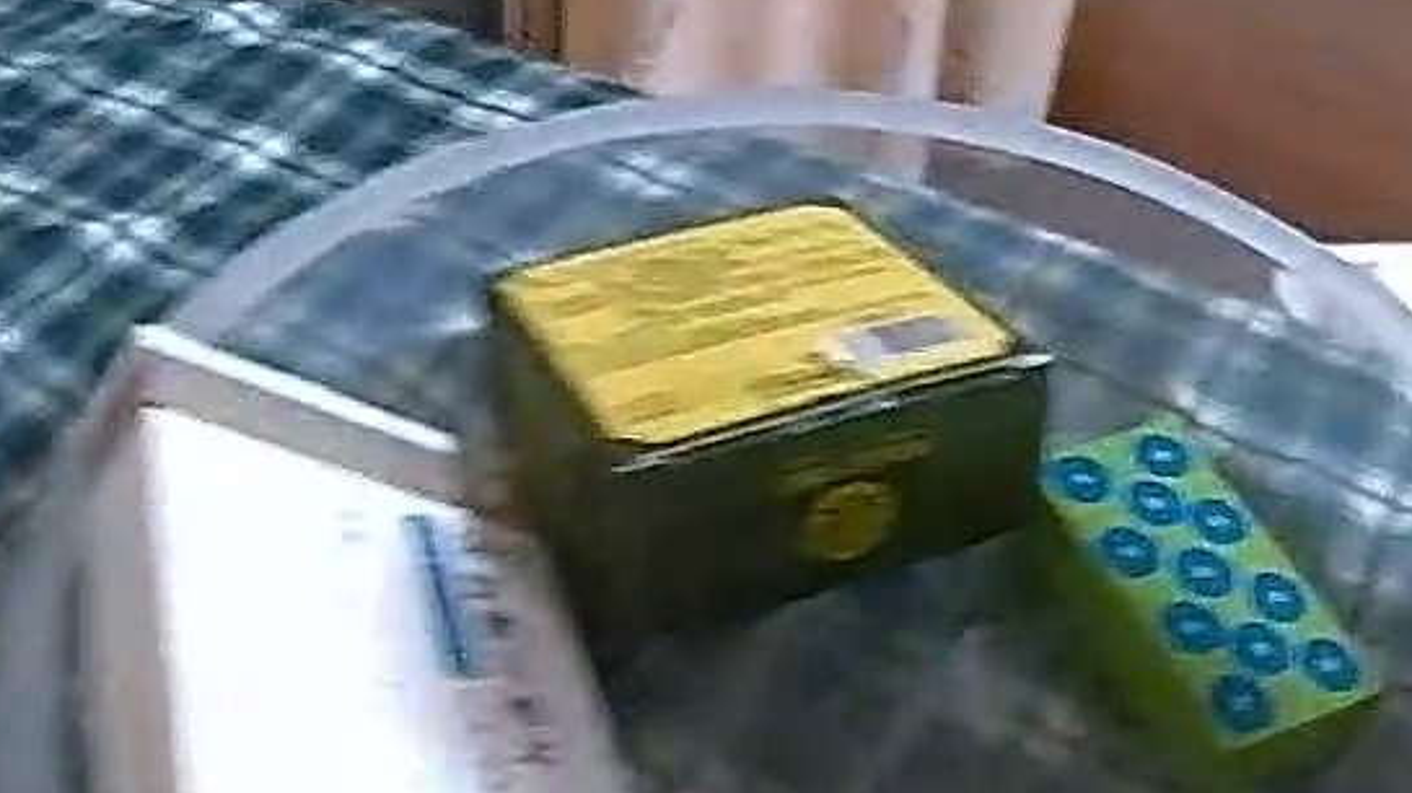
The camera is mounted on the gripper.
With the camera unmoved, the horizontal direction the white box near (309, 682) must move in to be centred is right.
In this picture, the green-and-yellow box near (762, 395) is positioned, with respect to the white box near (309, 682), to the right.
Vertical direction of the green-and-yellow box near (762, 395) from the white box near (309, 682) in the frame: up
